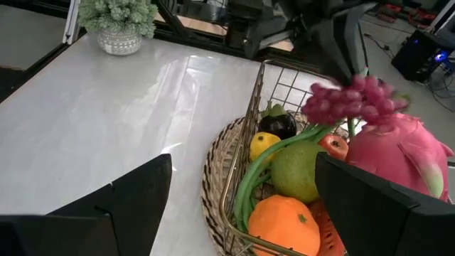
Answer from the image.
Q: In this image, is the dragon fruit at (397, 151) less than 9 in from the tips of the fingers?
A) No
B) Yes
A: B
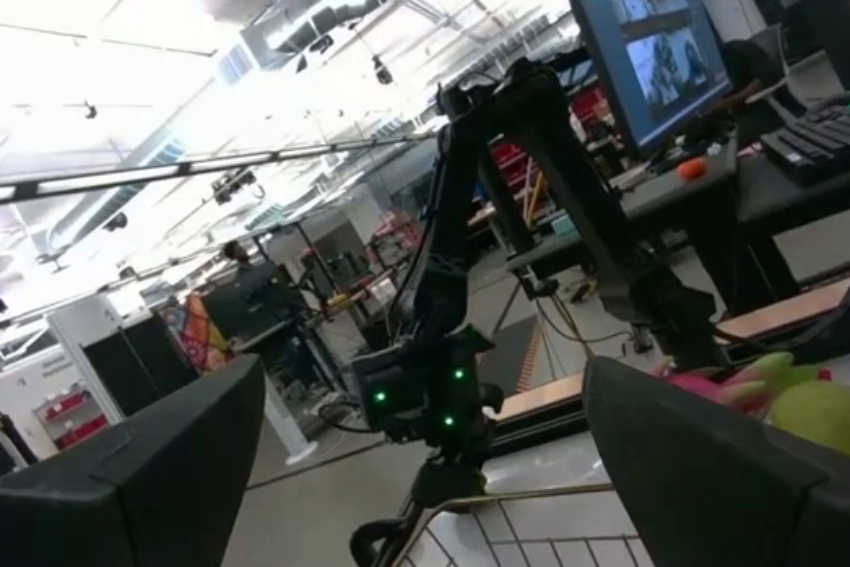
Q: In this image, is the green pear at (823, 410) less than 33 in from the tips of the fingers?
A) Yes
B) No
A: A
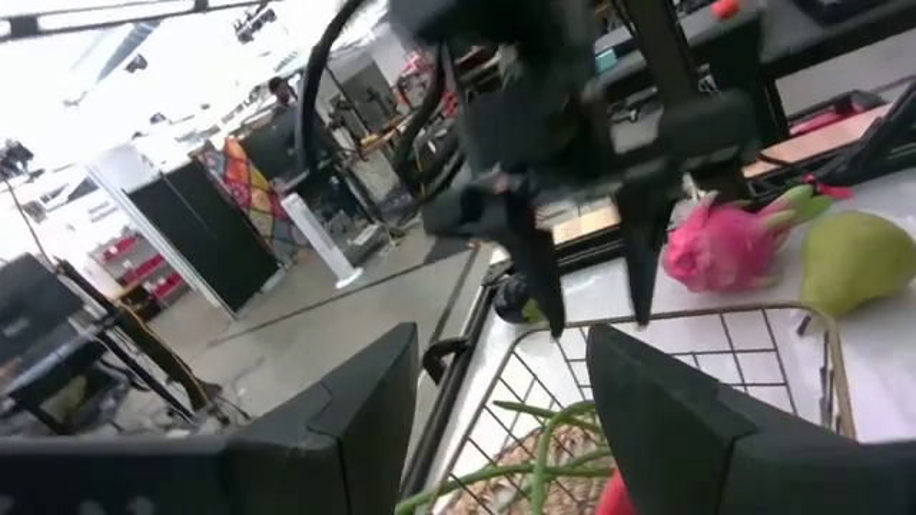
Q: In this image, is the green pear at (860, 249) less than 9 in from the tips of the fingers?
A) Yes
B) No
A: B
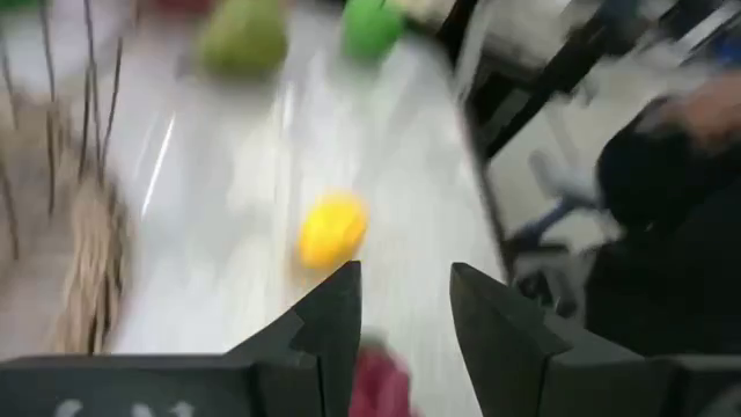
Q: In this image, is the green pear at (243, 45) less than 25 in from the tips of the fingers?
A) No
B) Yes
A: B
